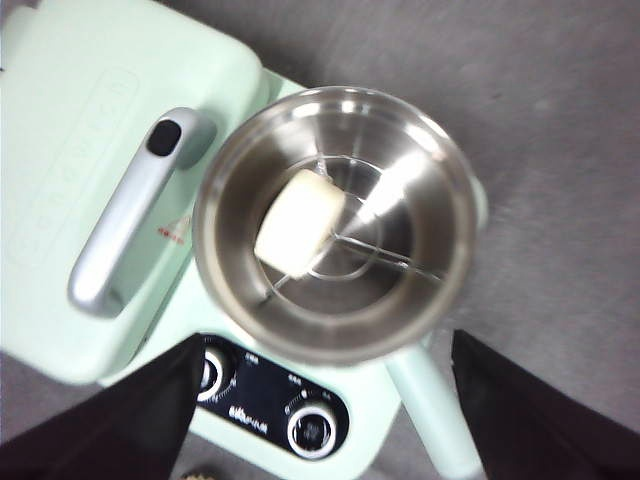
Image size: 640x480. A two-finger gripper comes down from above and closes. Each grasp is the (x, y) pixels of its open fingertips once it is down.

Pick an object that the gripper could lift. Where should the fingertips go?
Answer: [[110, 188], [182, 234]]

